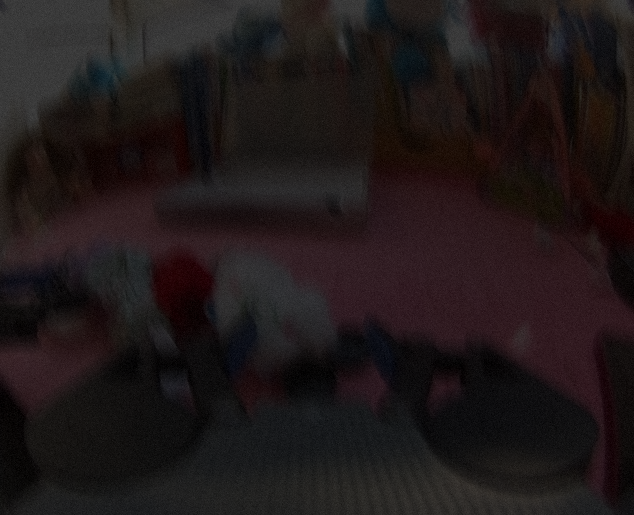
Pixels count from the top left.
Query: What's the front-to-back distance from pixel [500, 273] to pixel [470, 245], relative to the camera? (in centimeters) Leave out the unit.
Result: 5.1
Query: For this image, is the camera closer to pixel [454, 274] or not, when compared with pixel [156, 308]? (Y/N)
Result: N
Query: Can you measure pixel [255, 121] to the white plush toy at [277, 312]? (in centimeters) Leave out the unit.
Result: 49.8
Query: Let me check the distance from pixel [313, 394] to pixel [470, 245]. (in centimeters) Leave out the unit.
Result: 25.2
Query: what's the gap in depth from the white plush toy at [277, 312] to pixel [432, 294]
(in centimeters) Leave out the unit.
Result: 6.4
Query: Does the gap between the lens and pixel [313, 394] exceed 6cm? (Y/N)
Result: Y
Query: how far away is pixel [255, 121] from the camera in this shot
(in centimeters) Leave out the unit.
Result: 55.5
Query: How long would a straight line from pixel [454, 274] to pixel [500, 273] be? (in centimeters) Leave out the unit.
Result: 5.4
